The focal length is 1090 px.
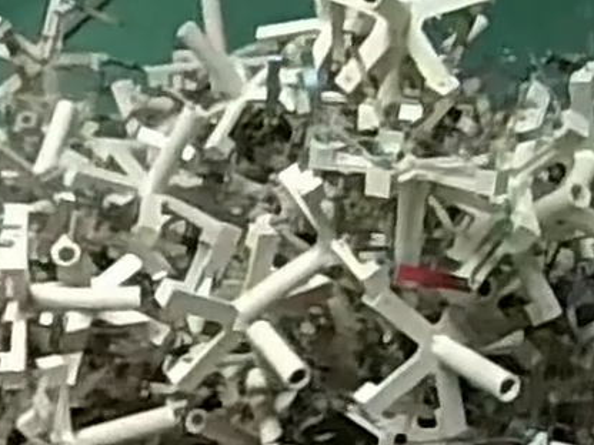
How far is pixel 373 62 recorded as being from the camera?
659mm

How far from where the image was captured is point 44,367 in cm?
63.0

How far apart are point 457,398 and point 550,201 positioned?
0.441ft

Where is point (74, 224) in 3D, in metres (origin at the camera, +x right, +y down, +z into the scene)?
(-0.146, 0.002, 0.745)

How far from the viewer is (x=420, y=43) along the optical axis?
0.656 meters

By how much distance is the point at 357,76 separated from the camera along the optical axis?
0.666m

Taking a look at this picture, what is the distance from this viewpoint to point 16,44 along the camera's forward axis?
3.066ft

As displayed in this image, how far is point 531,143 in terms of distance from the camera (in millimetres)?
589

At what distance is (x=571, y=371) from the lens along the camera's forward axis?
70.5cm

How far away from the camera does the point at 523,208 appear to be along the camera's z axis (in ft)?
1.875

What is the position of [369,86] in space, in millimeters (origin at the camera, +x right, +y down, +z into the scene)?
(44, -82, 658)

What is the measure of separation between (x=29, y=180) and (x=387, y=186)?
0.359m

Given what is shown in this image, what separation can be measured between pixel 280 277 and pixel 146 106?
0.318m

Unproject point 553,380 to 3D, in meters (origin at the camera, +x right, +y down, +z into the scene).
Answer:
(0.170, 0.105, 0.706)

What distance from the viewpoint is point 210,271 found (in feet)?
2.413

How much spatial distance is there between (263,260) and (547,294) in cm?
16.6
